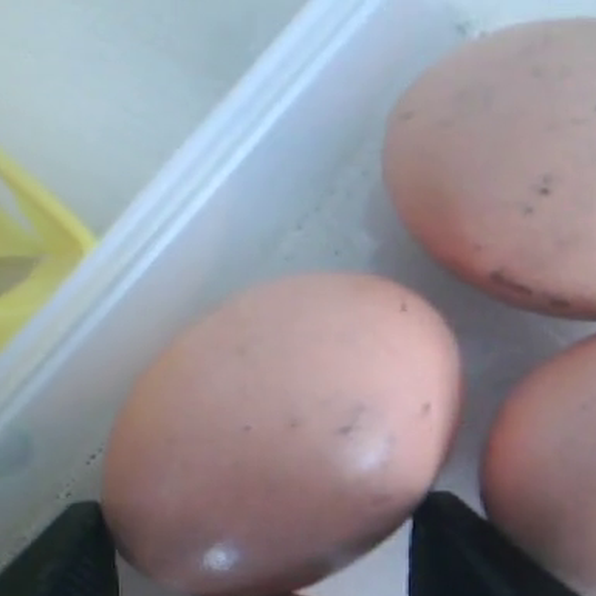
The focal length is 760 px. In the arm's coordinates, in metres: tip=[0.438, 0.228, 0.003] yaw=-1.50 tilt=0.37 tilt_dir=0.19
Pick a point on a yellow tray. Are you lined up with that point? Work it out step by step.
Yellow tray: pixel (8, 232)
Going straight down, the gripper lands at: (262, 555)
Error right in the image ≈ -0.045 m
Error up in the image ≈ 0.052 m
Image right, in the arm's axes = (cos(yaw), sin(yaw)) = (cos(-1.50), sin(-1.50)) = (0.071, -0.997)
Image up, in the arm's axes = (-sin(yaw), cos(yaw)) = (0.997, 0.071)
Move = error right × image right + error up × image up = -0.045 × (0.071, -0.997) + 0.052 × (0.997, 0.071) = (0.049, 0.049) m
New position = tip + move = (0.438, 0.228) + (0.049, 0.049) = (0.487, 0.277) m
Distance to move = √(0.049² + 0.049²) = 0.069 m
Lined up (within 0.02 m)? 0.069 ≥ 0.02, so no
